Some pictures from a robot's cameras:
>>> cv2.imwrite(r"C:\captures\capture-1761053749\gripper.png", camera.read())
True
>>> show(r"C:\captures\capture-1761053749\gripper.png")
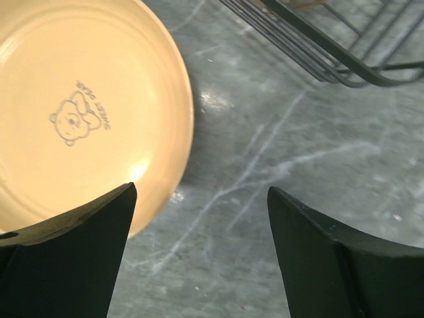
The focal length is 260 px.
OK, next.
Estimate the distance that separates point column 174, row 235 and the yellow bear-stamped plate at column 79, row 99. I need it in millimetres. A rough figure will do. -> 150 mm.
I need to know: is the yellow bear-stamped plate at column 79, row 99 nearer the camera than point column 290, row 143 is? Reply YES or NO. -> YES.
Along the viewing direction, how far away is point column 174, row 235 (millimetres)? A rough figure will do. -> 257 mm.
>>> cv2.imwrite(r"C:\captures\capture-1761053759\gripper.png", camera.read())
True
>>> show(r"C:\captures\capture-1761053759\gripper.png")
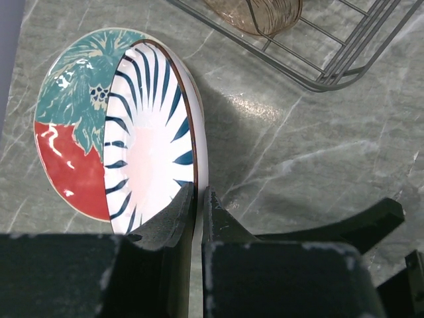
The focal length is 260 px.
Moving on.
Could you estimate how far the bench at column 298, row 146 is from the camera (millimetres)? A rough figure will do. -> 274 mm.
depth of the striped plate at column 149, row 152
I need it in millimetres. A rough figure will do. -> 225 mm.
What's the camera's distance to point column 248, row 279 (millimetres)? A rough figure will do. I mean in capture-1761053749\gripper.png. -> 260 mm.
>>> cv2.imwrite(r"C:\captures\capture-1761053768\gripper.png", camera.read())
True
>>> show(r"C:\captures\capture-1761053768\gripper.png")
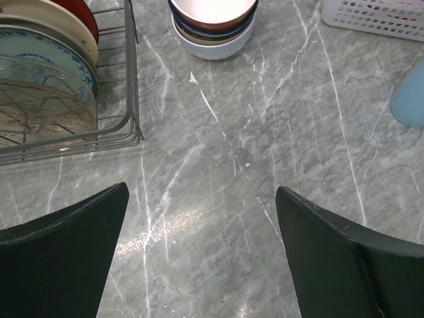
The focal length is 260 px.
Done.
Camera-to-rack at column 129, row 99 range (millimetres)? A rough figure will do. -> 279 mm.
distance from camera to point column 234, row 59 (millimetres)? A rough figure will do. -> 410 mm.
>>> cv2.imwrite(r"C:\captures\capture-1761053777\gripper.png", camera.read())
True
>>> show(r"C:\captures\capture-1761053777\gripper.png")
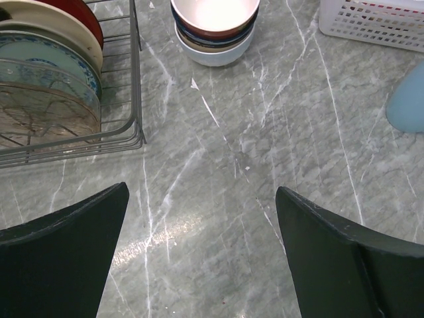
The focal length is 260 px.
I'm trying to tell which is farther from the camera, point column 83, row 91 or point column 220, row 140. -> Point column 220, row 140.
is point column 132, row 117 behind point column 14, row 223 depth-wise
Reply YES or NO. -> NO.
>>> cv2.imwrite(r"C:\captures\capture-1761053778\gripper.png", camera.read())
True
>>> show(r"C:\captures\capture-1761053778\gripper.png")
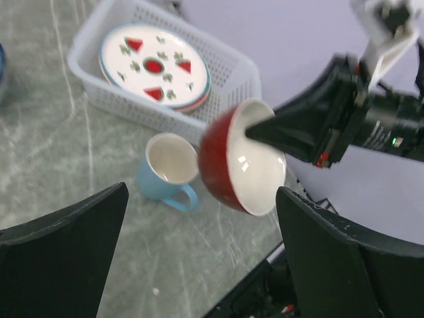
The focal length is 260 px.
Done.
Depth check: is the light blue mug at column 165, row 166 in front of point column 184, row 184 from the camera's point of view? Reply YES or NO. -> NO.
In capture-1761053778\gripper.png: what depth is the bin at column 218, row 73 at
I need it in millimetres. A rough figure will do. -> 628 mm.
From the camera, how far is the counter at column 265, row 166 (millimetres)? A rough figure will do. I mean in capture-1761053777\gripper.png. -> 367 mm.
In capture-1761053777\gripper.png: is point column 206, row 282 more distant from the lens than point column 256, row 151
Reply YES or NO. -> NO.
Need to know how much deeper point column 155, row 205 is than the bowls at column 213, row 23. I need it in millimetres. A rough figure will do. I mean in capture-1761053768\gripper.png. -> 47 mm.
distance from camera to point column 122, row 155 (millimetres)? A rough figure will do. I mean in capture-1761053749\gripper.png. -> 213 mm.
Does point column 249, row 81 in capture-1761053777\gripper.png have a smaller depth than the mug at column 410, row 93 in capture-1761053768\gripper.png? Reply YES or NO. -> NO.
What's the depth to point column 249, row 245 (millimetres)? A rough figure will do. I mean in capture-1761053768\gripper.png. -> 330 mm.
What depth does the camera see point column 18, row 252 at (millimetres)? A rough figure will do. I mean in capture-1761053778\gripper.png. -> 67 mm.
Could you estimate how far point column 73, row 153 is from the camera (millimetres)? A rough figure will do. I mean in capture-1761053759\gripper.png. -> 315 mm.
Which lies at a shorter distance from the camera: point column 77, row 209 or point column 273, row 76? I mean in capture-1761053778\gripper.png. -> Point column 77, row 209.
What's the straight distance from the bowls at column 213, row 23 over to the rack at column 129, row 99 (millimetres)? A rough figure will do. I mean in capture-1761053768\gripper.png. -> 136 mm.
